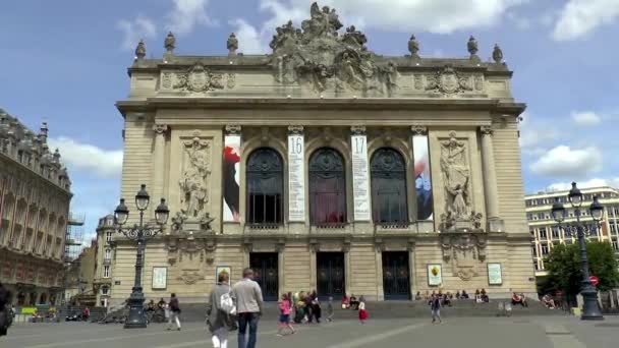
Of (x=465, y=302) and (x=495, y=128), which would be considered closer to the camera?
(x=465, y=302)

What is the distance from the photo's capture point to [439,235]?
119 feet

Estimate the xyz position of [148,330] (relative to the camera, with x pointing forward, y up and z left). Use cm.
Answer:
(2095, -609, 628)

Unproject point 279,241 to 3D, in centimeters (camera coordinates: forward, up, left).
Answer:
(3559, -448, 199)

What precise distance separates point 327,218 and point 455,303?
1045 cm

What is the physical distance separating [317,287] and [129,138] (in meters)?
16.9

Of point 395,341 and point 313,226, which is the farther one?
point 313,226

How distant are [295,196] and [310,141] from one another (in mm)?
4615

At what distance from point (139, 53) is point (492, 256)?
29457 mm

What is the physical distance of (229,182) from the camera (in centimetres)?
3672

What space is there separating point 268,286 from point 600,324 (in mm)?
21433

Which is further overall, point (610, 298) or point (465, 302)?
point (610, 298)

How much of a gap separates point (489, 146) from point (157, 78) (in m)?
24.7

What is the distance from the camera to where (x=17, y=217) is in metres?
56.7

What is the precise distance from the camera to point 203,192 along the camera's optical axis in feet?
120

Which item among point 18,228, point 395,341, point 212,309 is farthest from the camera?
point 18,228

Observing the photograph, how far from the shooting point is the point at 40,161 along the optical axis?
65062 mm

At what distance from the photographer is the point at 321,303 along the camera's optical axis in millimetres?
34781

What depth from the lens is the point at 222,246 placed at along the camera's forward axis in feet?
116

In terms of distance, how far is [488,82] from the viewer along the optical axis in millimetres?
40938

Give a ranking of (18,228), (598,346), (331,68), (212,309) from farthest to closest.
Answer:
(18,228) → (331,68) → (598,346) → (212,309)

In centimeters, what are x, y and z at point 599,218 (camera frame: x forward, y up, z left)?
(2386, -196, -1284)

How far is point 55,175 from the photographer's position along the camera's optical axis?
69.8 meters
